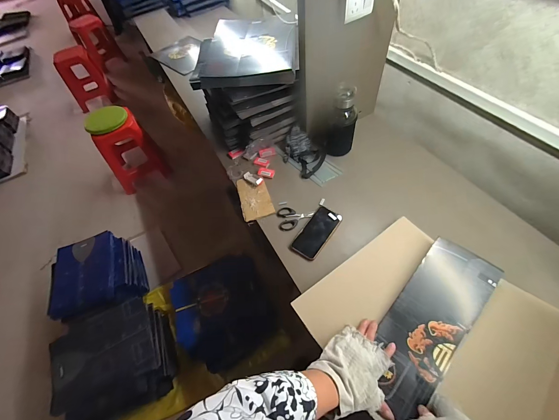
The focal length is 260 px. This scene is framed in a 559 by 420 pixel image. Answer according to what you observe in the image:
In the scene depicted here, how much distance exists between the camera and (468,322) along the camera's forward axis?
1.901 feet

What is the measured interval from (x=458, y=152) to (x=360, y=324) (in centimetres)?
72.7

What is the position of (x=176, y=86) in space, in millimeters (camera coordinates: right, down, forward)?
(-530, -634, 1327)

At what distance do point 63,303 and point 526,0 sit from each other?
2087 millimetres

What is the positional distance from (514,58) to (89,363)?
5.671 ft

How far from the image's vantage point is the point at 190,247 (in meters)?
1.620

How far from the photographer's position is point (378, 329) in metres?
0.579

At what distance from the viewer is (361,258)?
671 mm

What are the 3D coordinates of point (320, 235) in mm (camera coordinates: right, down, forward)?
(113, 72, 737)

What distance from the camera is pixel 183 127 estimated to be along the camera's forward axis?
233.6 centimetres

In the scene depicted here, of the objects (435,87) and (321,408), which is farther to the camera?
(435,87)

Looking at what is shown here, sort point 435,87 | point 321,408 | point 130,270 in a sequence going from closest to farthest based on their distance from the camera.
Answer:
point 321,408, point 435,87, point 130,270

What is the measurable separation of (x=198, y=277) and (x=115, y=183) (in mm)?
1545

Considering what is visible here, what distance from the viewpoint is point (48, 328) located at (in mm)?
1512

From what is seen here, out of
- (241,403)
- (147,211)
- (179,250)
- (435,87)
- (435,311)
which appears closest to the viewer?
(241,403)

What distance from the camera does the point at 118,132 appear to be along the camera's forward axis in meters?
1.863

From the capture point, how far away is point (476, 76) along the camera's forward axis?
2.558ft

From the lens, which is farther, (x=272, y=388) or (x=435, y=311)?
(x=435, y=311)

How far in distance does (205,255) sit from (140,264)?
0.407 meters

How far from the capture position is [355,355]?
0.511m

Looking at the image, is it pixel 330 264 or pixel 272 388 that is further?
pixel 330 264

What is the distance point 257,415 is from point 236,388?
0.038 m

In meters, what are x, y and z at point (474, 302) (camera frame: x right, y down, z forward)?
(0.425, 0.202, 0.592)
